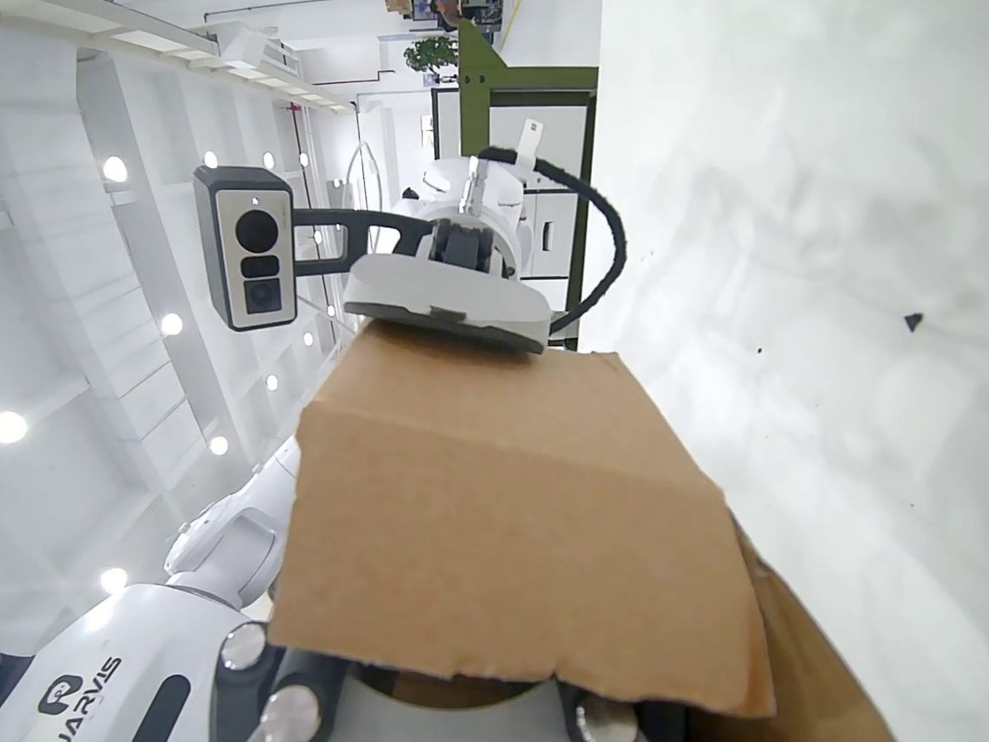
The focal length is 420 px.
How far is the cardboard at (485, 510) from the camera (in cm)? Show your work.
Real span ≈ 7.9 cm
Opposite edges: (297, 484), (738, 545)
Span in the image = √((738 − 297)² + (545 − 484)²) = 445 px
Depth = focal length × real span ÷ span in the image = 420 × 7.9 ÷ 445 = 7.5 cm
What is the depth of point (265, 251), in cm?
18.3
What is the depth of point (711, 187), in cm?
28.7
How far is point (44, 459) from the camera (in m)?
3.372
